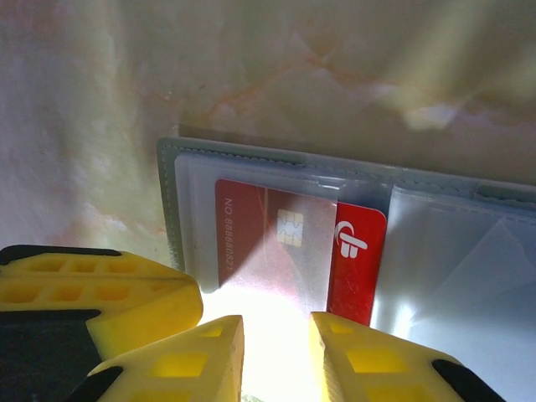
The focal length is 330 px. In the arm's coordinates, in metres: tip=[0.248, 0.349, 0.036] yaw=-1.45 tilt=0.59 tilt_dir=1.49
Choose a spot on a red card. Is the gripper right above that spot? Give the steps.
Red card: pixel (268, 247)
Spot straight below the gripper: (300, 303)
Gap right in the picture ≈ -0.012 m
Gap up in the picture ≈ 0.018 m
Picture right, in the arm's axes = (cos(yaw), sin(yaw)) = (cos(-1.45), sin(-1.45)) = (0.121, -0.993)
Picture up, in the arm's axes = (-sin(yaw), cos(yaw)) = (0.993, 0.121)
Move = gap right × picture right + gap up × picture up = -0.012 × (0.121, -0.993) + 0.018 × (0.993, 0.121) = (0.016, 0.014) m
Target = tip + move = (0.248, 0.349) + (0.016, 0.014) = (0.264, 0.363) m
Distance to move = √(0.016² + 0.014²) = 0.021 m
Lined up (within 0.02 m)? 0.021 ≥ 0.02, so no
